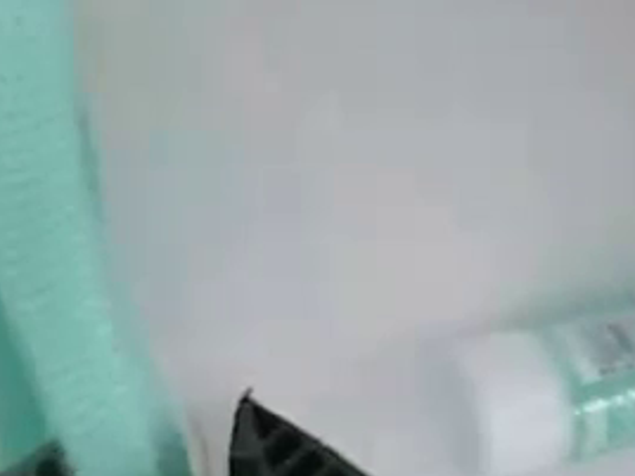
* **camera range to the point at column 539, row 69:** 16.4 cm
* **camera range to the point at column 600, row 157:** 18.0 cm
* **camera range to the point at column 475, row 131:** 16.7 cm
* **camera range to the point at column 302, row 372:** 18.6 cm
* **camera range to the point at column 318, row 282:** 17.4 cm
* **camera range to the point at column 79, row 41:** 13.4 cm
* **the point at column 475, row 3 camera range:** 15.3 cm
